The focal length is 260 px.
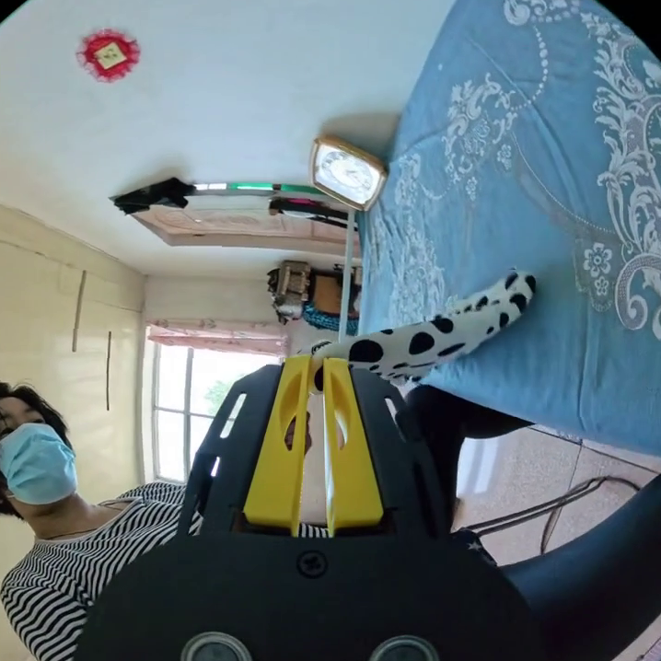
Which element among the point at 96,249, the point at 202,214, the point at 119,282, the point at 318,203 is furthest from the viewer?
the point at 119,282

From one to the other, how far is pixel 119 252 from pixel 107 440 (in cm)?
328.5

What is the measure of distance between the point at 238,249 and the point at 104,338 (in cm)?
282.7

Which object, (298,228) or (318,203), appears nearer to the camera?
(318,203)

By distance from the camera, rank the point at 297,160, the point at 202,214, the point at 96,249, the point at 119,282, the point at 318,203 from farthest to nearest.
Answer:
the point at 119,282 → the point at 96,249 → the point at 202,214 → the point at 318,203 → the point at 297,160

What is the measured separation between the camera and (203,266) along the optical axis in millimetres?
4002

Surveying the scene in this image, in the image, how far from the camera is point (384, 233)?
1.45m

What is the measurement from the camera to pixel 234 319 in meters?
4.50

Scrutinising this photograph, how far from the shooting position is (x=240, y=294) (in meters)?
4.51

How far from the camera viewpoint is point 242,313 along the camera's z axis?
4514mm

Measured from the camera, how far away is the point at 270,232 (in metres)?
3.08

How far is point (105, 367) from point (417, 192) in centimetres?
500.6

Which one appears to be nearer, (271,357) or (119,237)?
(119,237)

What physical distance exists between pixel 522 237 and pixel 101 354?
5.13 meters

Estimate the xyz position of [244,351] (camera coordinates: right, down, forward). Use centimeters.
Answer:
(-155.9, 35.2, 449.0)

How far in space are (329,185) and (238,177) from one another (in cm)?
72.9

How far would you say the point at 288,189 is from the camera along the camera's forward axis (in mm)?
1966

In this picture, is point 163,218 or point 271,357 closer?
point 163,218

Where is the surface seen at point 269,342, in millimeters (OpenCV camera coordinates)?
(-1109, 194, 4579)

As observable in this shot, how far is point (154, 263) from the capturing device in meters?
3.81

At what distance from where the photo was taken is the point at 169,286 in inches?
173.62

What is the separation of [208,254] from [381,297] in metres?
3.12

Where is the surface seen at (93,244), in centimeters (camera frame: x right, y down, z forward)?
(-353.0, -145.5, 279.6)
